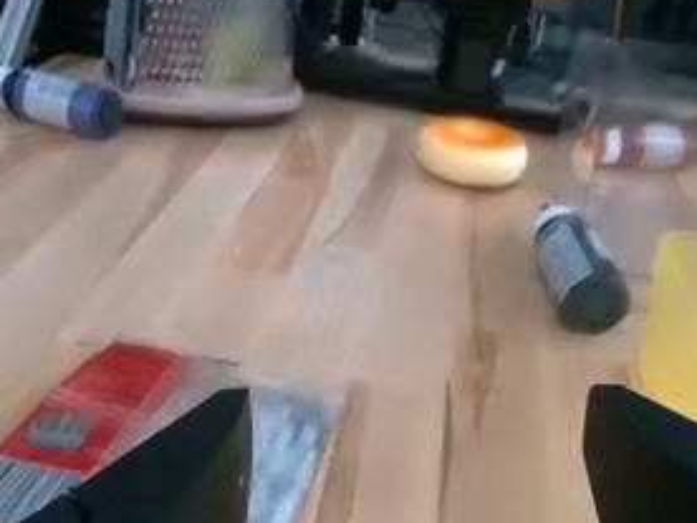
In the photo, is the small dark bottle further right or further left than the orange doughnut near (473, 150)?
right
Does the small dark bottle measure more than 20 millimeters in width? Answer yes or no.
yes
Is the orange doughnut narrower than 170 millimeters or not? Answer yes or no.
yes
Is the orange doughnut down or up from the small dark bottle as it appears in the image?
up
